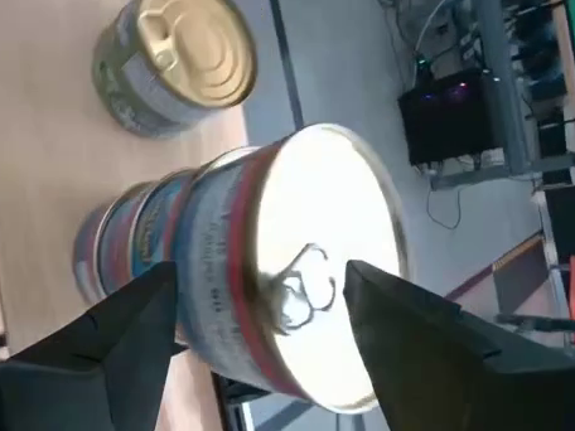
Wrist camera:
Question: Wrist camera view: which way, up or down, to aim the gripper at the top tin at (x=193, y=34)? Answer in JSON.
Answer: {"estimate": "up"}

Question: How distant is the blue-and-red labelled tin at (x=115, y=237) from the gripper fingertips? Answer in cm. Answer in JSON.
Answer: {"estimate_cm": 10.2}

Question: Is the top tin at (x=193, y=34) to your left, gripper-wise? Answer in JSON.
Answer: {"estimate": true}

